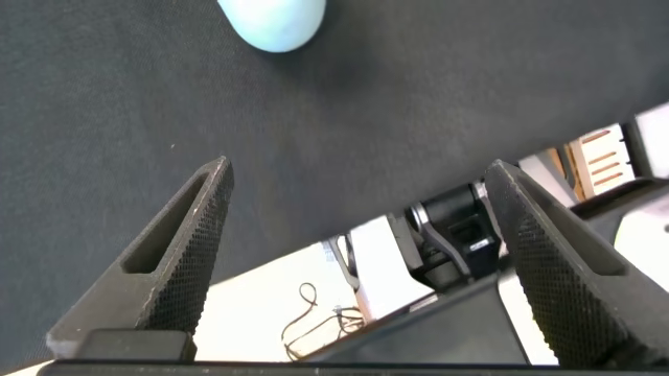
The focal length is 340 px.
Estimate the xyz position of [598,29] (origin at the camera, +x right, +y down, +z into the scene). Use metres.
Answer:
(0.202, -0.118, 0.250)

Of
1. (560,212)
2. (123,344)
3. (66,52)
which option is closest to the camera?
(123,344)

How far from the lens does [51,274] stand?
24.2 cm

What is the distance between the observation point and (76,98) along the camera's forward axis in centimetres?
23.4

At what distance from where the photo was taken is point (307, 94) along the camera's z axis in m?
0.243

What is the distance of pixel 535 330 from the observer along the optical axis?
24.5 cm

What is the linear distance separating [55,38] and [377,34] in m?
0.223

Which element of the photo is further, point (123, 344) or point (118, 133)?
point (118, 133)

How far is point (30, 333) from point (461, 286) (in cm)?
31.6

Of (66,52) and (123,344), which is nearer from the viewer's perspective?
(123,344)

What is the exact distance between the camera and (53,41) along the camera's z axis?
23.0 cm

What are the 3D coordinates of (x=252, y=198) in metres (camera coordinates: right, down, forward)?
(-0.055, 0.009, 0.247)

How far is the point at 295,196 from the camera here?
24.9cm

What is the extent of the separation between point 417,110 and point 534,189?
16.1 cm

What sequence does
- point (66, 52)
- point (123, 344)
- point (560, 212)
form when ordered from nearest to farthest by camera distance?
point (123, 344)
point (560, 212)
point (66, 52)

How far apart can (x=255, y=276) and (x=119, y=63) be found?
181 mm

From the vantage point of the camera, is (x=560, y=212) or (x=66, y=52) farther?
(x=66, y=52)

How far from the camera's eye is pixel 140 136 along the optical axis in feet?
0.783

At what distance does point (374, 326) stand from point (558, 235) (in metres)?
0.189

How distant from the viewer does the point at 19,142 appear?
0.234 metres

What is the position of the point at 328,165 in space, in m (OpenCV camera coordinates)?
(0.001, -0.016, 0.248)

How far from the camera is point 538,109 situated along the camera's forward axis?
253 mm

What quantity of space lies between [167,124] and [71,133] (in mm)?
67
